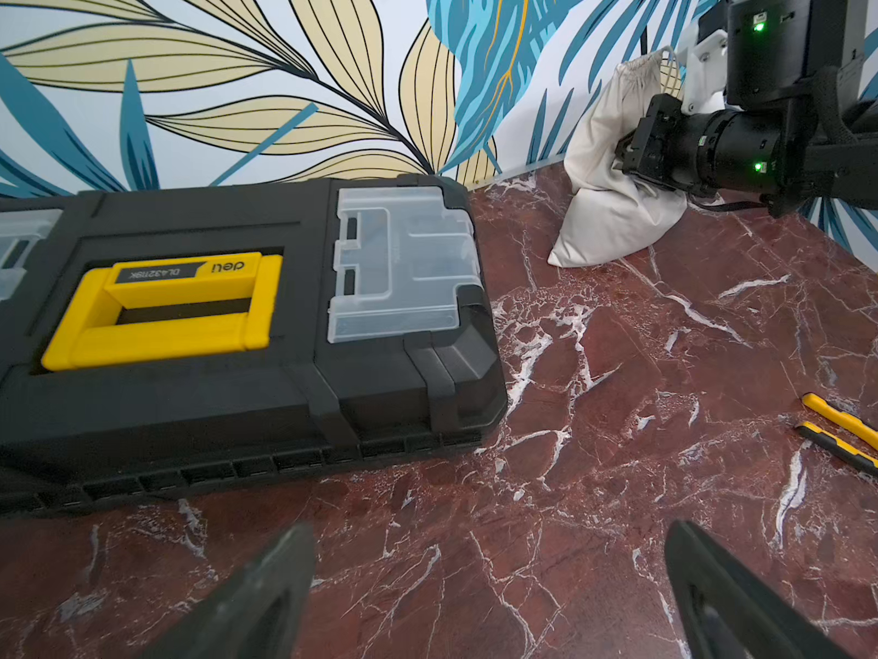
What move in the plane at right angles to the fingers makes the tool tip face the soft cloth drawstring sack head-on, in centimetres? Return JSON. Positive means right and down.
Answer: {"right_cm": 12.6, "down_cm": -2.3}
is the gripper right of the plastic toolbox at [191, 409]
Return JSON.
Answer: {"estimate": true}
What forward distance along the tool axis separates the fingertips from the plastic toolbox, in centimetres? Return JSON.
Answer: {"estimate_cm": 10.5}
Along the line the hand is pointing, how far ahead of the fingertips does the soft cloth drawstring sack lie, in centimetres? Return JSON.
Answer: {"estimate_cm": 39.5}
